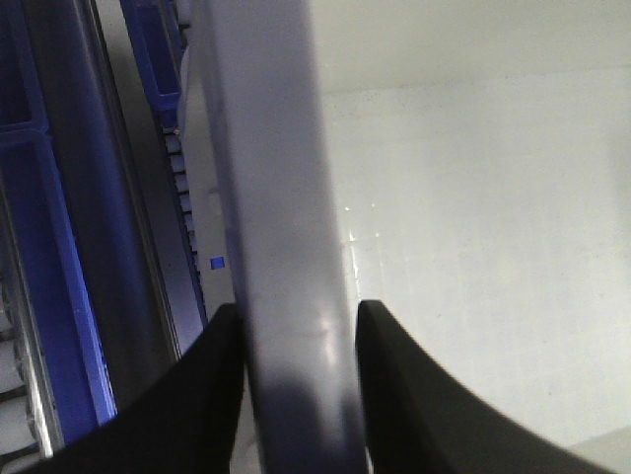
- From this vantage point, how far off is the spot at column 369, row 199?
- 302 millimetres
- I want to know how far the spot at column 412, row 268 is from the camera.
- 307 millimetres
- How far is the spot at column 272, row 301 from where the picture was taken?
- 86 millimetres
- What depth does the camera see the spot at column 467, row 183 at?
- 319 millimetres
